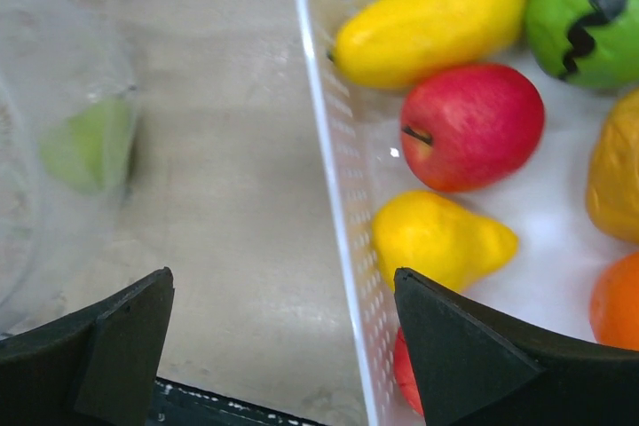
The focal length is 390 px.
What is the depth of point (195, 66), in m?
0.337
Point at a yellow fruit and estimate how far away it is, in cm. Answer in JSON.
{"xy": [434, 239], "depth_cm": 21.3}
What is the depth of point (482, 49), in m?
0.219
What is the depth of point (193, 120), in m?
0.343
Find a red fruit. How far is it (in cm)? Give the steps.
Pixel: (473, 110)
Opposite edges: (458, 68), (487, 185)
Apparent span = √((487 - 458)² + (185 - 68)²) = 121 px
Physical span ≈ 6.4 cm
Depth = focal length × physical span / apparent span = 390 × 6.4 / 121 = 20.6 cm
